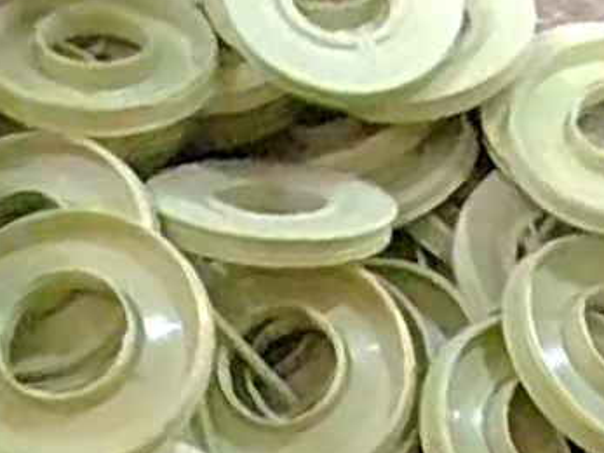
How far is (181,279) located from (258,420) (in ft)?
0.31

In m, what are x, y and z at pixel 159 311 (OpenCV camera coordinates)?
(-0.068, 0.040, 0.544)

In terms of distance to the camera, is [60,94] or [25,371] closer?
[25,371]

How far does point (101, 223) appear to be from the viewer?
0.54m

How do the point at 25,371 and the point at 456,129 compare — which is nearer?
the point at 25,371

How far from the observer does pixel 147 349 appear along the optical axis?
0.54 metres

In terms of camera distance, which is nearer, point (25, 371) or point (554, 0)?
point (25, 371)

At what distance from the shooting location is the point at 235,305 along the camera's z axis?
61.2 centimetres

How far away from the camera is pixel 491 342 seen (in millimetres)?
603

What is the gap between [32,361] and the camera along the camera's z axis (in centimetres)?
54.1

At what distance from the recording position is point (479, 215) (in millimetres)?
674

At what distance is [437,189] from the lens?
68.1 cm

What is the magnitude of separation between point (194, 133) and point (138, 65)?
3.34 inches

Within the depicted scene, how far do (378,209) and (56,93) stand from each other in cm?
18.4

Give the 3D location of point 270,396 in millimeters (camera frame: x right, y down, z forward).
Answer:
(-17, 90, 603)

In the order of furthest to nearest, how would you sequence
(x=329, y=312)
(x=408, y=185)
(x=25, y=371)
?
(x=408, y=185)
(x=329, y=312)
(x=25, y=371)

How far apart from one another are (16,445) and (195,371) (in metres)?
0.09

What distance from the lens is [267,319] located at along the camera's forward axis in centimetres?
59.5

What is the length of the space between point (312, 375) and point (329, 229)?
7.9 cm

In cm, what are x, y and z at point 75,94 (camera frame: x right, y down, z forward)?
(-12.3, -7.1, 62.6)

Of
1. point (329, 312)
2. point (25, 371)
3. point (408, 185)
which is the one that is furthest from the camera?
point (408, 185)

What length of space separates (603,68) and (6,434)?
39.7 cm

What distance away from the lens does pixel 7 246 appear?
54.7 centimetres
